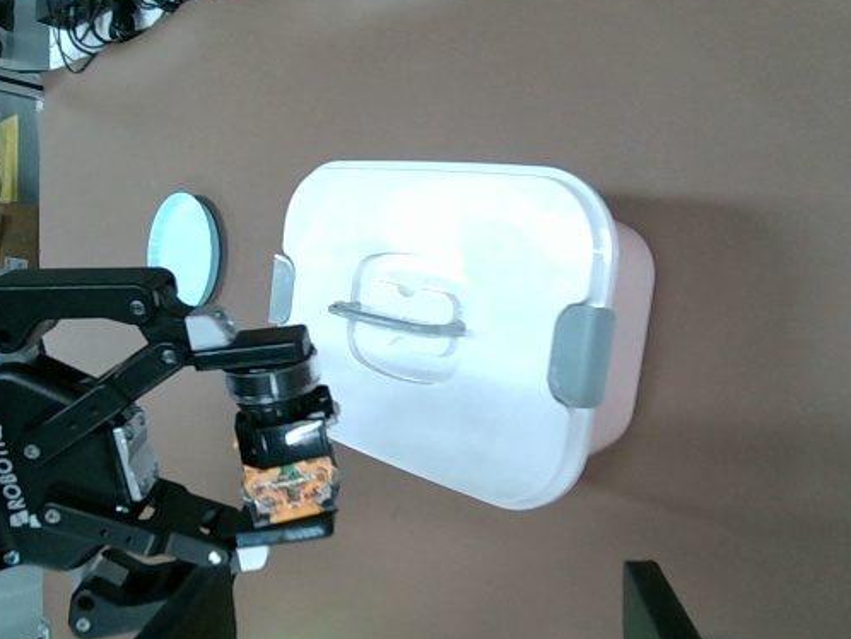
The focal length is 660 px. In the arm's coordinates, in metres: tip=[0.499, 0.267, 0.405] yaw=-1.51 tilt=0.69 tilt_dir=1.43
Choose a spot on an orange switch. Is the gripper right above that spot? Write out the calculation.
Orange switch: pixel (284, 465)
Where the gripper would land: (805, 415)
Error right in the picture ≈ -0.098 m
Error up in the picture ≈ 0.013 m (as if seen from straight overhead; perspective puts the point's pixel below the landing spot)
Picture right, in the arm's axes = (cos(yaw), sin(yaw)) = (cos(-1.51), sin(-1.51)) = (0.061, -0.998)
Picture up, in the arm's axes = (-sin(yaw), cos(yaw)) = (0.998, 0.061)
Move = error right × picture right + error up × picture up = -0.098 × (0.061, -0.998) + 0.013 × (0.998, 0.061) = (0.007, 0.099) m
New position = tip + move = (0.499, 0.267) + (0.007, 0.099) = (0.506, 0.366) m
Distance to move = √(0.007² + 0.099²) = 0.099 m
Lined up (within 0.02 m)? 0.099 ≥ 0.02, so no
